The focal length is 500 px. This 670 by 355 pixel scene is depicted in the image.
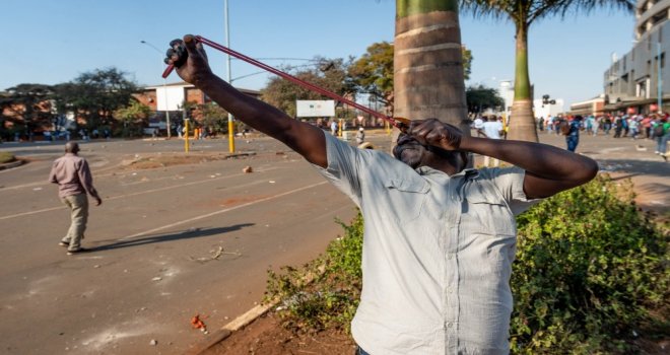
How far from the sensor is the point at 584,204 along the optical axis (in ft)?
17.1

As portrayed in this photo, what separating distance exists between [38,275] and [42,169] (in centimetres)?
1620

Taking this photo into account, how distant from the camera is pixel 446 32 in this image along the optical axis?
3754mm

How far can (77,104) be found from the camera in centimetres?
5697

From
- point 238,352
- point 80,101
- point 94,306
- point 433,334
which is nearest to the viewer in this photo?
point 433,334

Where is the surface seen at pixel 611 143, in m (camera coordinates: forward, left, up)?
(25.56, -14.05, 1.73)

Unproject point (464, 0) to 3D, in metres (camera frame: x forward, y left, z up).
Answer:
(9.86, -2.53, 3.47)

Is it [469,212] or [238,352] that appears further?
[238,352]

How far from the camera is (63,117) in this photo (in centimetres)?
5906

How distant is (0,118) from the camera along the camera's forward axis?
53.3 metres

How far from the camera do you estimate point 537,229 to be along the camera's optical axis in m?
4.09

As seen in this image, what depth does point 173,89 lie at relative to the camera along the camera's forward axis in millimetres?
65375

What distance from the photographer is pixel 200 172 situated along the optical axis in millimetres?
16312

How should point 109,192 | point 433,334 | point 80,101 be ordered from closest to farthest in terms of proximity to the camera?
point 433,334 < point 109,192 < point 80,101

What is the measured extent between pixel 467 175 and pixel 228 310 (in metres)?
3.33

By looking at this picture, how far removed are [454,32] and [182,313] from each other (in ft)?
11.1

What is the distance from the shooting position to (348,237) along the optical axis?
4387 mm

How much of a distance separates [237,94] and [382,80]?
40076 millimetres

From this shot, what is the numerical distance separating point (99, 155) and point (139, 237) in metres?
21.3

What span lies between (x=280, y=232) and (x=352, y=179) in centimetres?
590

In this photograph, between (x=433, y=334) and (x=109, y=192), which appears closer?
(x=433, y=334)

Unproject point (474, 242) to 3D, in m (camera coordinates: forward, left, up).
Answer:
(1.73, -0.48, -0.22)

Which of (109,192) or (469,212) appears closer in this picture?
(469,212)
